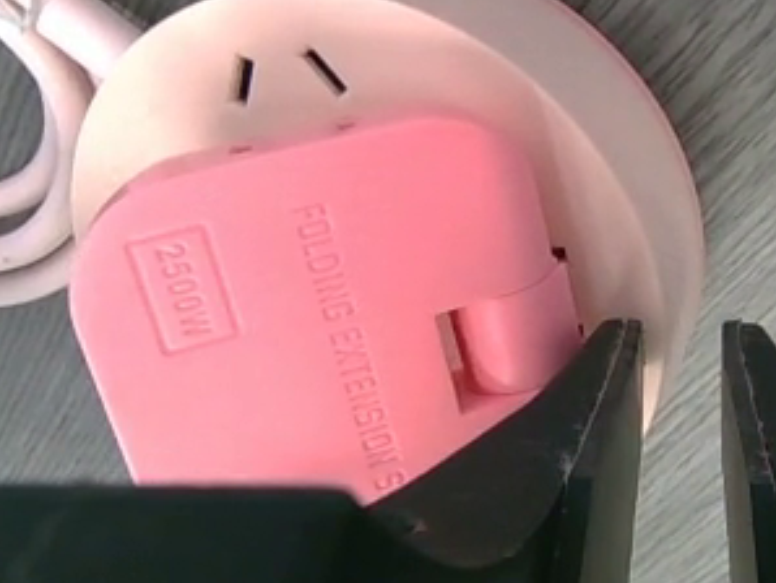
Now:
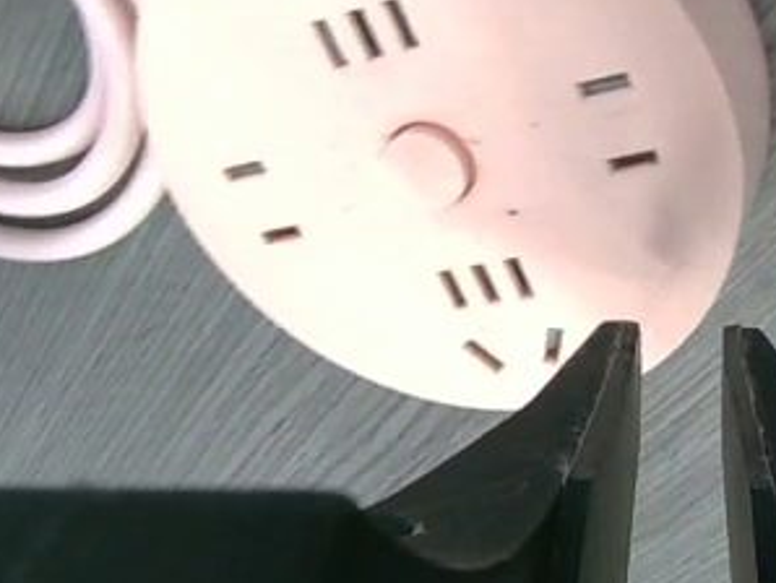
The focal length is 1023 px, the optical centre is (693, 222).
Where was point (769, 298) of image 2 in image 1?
hidden
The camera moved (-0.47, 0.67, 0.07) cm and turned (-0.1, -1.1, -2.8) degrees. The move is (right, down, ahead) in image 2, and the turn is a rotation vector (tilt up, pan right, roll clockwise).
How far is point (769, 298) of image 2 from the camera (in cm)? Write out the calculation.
In image 1: hidden, so can't triangulate
Depth by eye ≈ 19.8 cm
